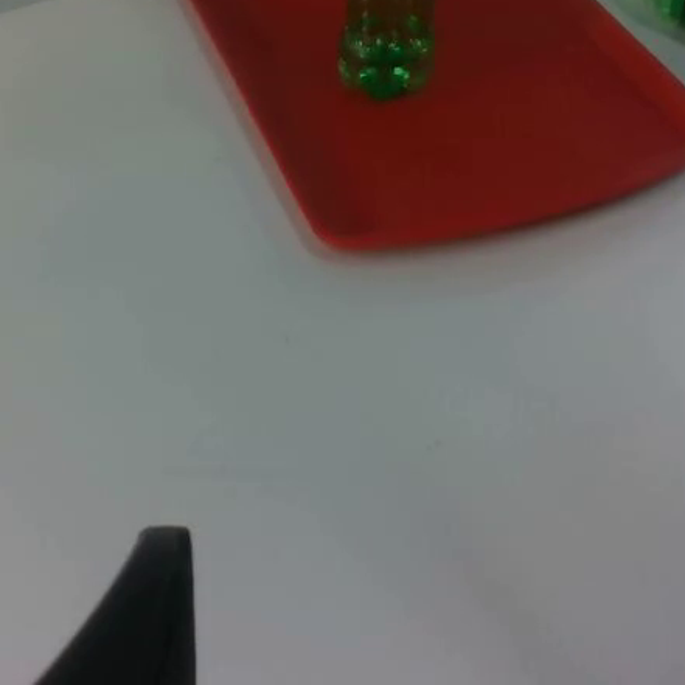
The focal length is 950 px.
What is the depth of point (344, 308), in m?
0.52
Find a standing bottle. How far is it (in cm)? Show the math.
Pixel: (389, 16)
Opposite edges: (347, 17), (434, 21)
Apparent size = √((434 - 347)² + (21 - 17)²) = 87 px
Real size ≈ 5.5 cm
Distance = focal length · real size / apparent size = 950 · 5.5 / 87 = 60.1 cm
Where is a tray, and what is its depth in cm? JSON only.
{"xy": [522, 142], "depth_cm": 58.9}
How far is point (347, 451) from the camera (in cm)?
46.0
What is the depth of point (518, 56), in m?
0.65
